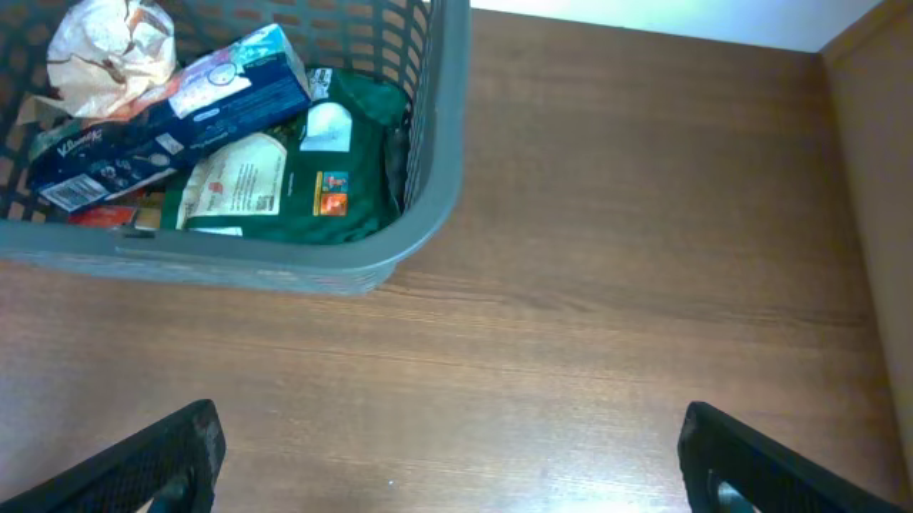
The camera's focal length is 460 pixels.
### How much do the fingers need to go left or right to get in line with the green pouch seen at (290, 185)? Answer in centimetres. No need to be exact. Digits only. Use signs: + is right.
-15

### Compute the distance along the gripper's forward axis from the finger tips to the green pouch seen at (290, 185). Answer in centimetres. No need to be exact. Digits only.
33

